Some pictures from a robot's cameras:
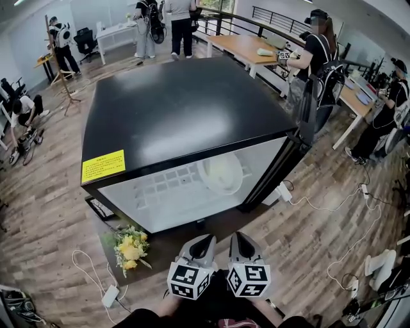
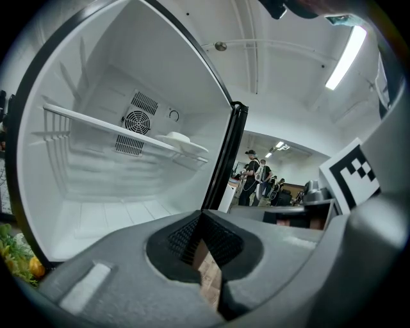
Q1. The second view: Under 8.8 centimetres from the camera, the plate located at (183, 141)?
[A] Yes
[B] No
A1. [B]

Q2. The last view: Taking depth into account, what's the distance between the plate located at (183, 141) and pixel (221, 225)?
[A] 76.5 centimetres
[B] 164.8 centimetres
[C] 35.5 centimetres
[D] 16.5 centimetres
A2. [D]

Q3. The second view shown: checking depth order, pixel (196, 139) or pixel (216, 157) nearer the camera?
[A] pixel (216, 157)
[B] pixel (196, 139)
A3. [A]

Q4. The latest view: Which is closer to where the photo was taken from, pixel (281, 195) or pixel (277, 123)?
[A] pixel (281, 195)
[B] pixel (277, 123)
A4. [B]

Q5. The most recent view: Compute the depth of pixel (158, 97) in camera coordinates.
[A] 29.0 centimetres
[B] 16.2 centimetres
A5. [A]

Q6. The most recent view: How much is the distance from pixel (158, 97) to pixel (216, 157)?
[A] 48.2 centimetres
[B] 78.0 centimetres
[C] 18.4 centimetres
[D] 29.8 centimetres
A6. [D]

